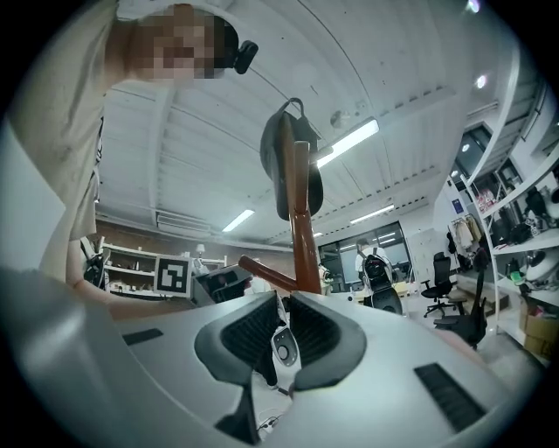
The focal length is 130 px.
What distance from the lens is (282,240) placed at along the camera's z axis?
4.913m

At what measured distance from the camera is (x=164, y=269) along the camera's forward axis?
6.12 inches

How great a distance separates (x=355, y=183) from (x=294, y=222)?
278.8 centimetres

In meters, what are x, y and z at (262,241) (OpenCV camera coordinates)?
(-0.824, 0.566, 5.069)

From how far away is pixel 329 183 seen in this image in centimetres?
238.5

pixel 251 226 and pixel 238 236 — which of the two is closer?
pixel 251 226

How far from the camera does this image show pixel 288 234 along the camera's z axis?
15.138 ft

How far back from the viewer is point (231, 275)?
0.214m

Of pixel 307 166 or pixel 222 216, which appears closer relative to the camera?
pixel 307 166

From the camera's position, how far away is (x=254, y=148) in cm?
157.6

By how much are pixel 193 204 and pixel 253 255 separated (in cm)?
277.2

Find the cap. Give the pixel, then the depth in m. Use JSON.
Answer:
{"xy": [274, 153], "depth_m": 0.231}

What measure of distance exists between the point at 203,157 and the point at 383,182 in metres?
3.364

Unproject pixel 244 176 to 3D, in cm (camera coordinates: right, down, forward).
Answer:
(-63.2, -82.3, 203.1)

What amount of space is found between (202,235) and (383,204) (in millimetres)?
5259

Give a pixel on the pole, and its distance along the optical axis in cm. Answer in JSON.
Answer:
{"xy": [303, 237], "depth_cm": 17.8}

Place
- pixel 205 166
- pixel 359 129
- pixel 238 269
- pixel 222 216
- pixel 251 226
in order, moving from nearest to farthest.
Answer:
pixel 238 269, pixel 359 129, pixel 205 166, pixel 222 216, pixel 251 226

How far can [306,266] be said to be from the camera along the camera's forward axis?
6.49 inches

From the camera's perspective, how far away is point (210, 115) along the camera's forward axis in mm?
1074
